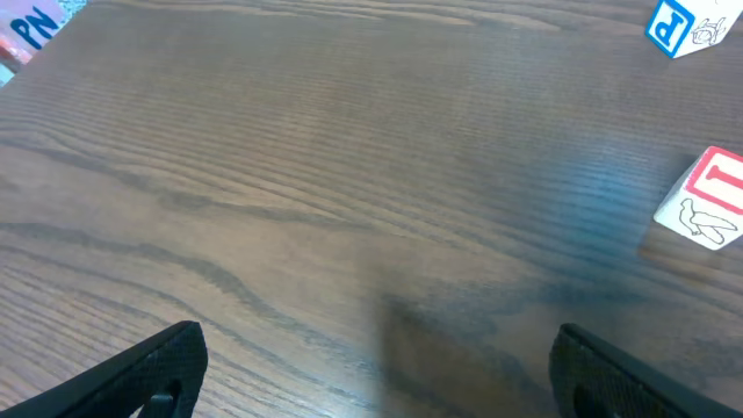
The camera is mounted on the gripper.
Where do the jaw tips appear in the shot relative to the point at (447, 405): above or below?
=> In the shot, the jaw tips are above the point at (447, 405).
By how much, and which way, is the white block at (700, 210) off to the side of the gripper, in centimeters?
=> About 14.6 cm to the right.
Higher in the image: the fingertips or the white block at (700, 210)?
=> In the image, the white block at (700, 210) appears higher than the fingertips.
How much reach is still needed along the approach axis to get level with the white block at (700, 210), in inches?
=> 3.1 in more.
